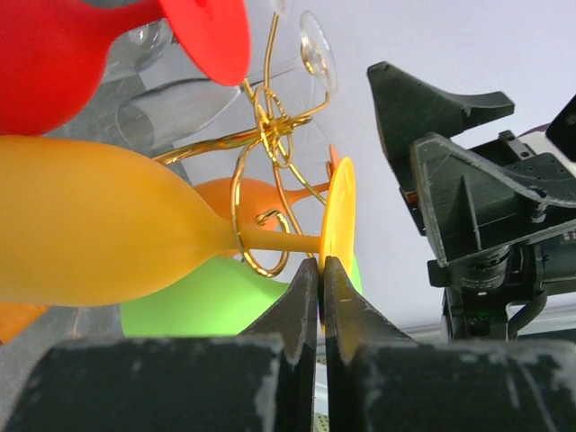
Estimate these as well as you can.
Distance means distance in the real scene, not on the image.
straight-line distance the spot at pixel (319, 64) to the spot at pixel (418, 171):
19.1 centimeters
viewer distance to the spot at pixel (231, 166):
72.4 centimeters
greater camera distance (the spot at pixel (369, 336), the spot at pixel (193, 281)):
The spot at pixel (193, 281)
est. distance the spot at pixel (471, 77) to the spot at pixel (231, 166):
42.9 centimeters
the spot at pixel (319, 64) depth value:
34.0 centimeters
